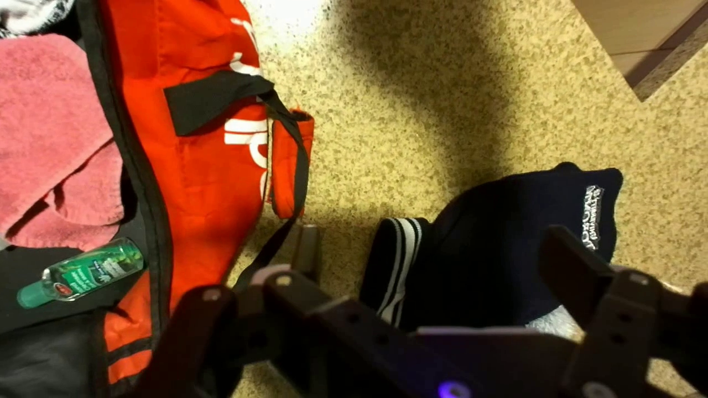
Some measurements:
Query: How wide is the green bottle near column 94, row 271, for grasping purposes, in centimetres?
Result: 3.9
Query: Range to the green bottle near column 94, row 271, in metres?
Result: 0.386
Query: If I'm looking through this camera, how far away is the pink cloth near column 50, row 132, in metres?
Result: 0.325
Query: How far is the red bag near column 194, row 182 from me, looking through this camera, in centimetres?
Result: 33.0
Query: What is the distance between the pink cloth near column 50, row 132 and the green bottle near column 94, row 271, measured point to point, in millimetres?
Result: 136
